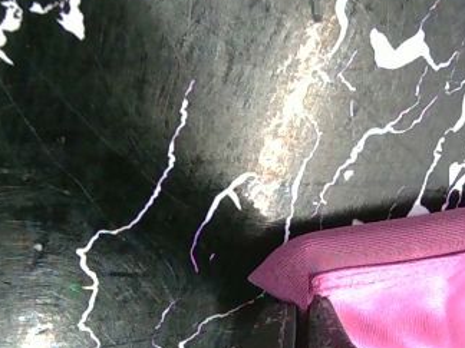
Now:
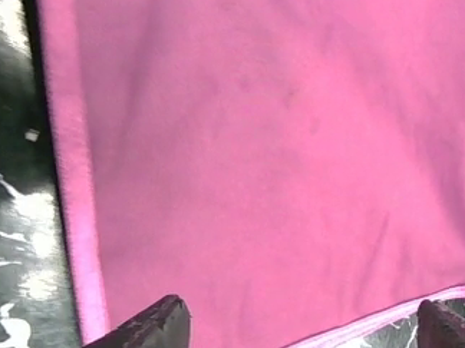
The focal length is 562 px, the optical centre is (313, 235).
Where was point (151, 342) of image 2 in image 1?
on the gripper
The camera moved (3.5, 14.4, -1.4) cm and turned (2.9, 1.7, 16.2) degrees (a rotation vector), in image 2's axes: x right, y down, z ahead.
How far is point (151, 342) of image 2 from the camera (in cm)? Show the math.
Match in image 1: it moves with the camera, so can't triangulate
Depth by eye: about 11.1 cm
